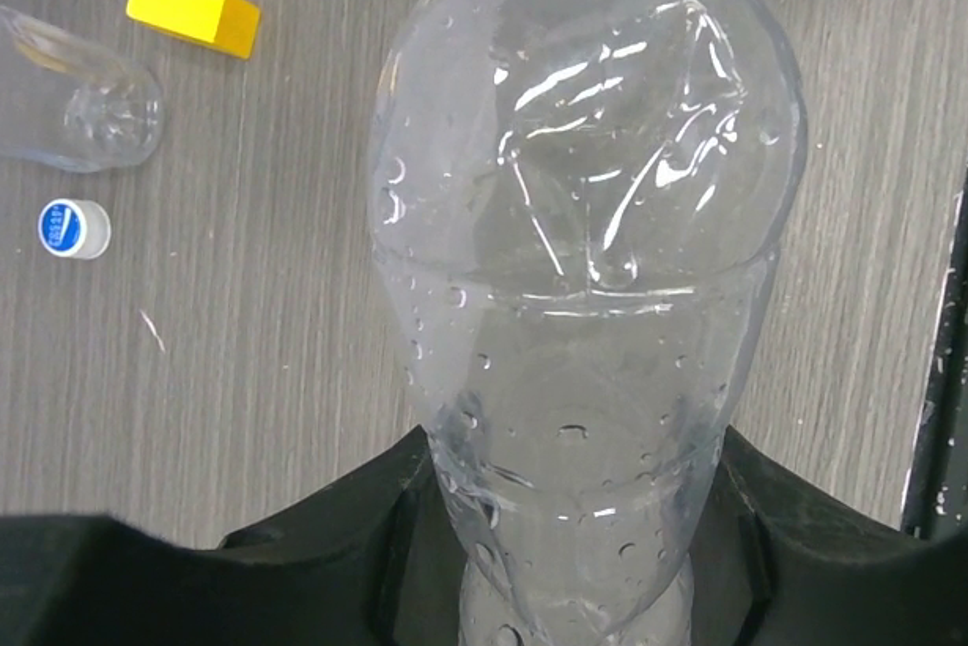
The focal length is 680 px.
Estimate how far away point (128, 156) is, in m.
0.332
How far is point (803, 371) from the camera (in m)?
0.288
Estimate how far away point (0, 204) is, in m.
0.367
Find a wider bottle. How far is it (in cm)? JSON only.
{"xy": [32, 95], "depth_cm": 27.4}
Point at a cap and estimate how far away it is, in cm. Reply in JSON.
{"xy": [73, 224], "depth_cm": 34.0}
